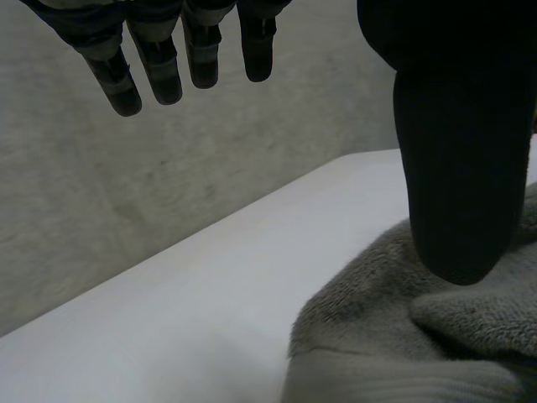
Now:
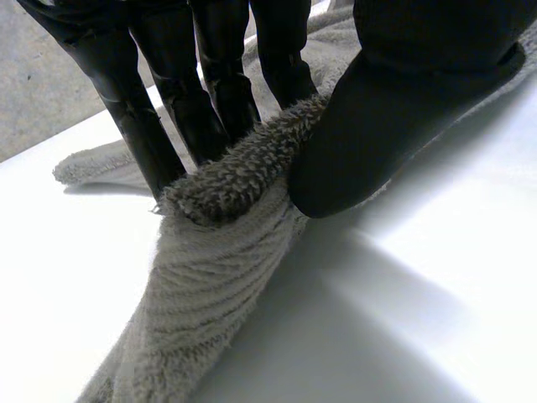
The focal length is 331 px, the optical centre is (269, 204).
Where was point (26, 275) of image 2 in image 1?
out of view
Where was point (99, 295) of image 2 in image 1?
out of view
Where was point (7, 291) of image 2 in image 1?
out of view
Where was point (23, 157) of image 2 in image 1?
out of view
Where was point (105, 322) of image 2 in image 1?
out of view
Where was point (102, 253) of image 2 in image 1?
out of view
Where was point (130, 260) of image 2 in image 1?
out of view
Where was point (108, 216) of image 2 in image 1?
out of view
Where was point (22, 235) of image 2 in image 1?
out of view
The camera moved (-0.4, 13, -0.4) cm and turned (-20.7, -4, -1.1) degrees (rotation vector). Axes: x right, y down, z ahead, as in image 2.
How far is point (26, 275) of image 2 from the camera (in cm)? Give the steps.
Match in image 1: out of view, so can't triangulate
Estimated depth ≈ 32.5 cm
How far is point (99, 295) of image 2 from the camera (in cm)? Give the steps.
Match in image 1: out of view, so can't triangulate
Estimated depth ≈ 29.1 cm
